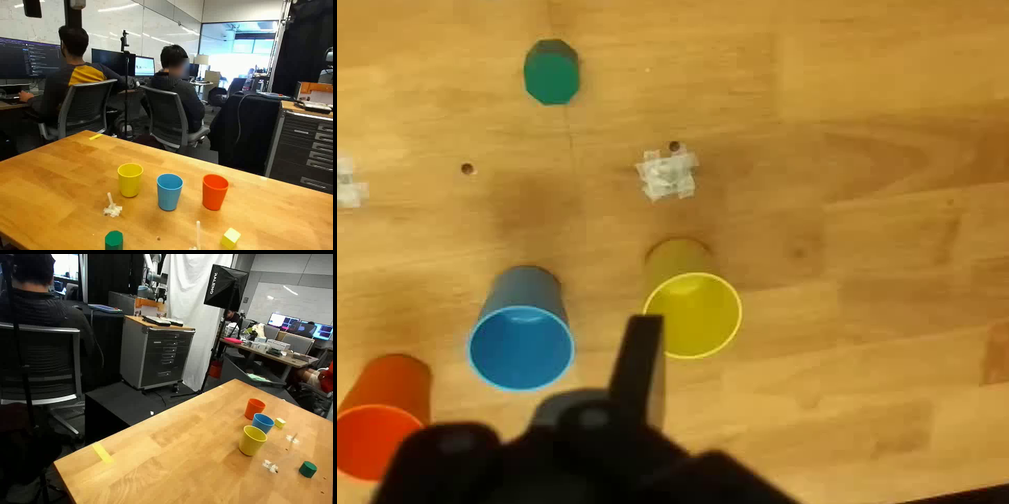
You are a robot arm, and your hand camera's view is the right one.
Give me the range from the camera to the green block at (553, 77).

21.1 inches

How far into the scene is the spot at pixel (919, 404), counting from the camera?

30.3 inches

How far does the camera sit from the yellow cup at (699, 312)?

24.9 inches

For this image, is the blue cup at (521, 347) less than 10 inches away from the camera? Answer yes or no.

no

Is the spot at pixel (640, 135) further away from the camera than the spot at pixel (422, 471)? Answer yes or no.

yes

